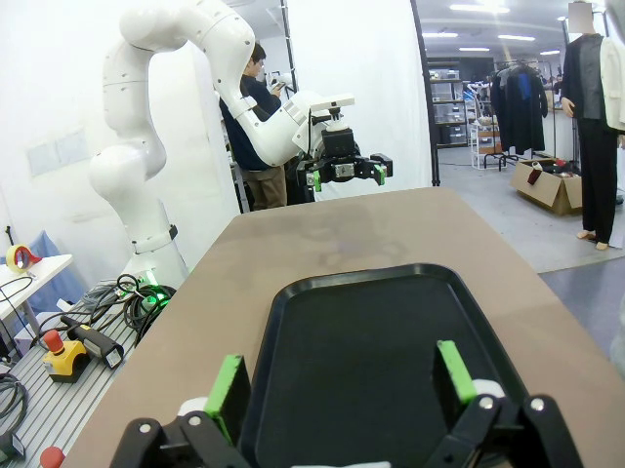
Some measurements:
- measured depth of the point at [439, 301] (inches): 17.4
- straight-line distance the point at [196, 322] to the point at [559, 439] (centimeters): 49.0
